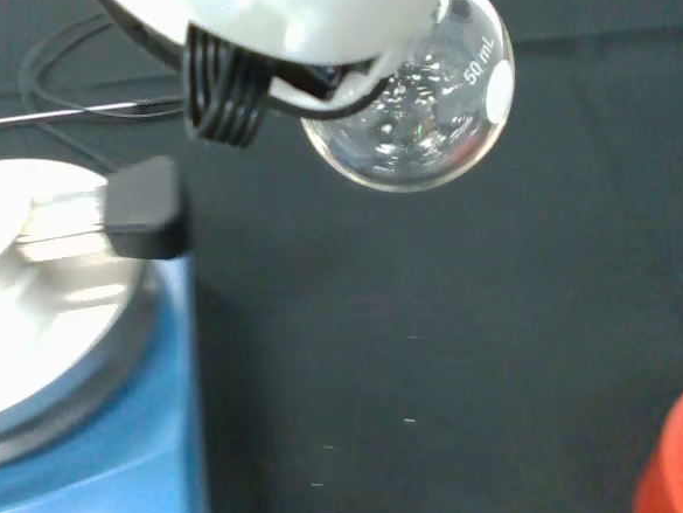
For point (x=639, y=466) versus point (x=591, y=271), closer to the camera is point (x=639, y=466).
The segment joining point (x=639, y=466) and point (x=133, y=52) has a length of 44.5 cm.
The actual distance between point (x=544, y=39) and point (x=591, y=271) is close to 22.6 cm.
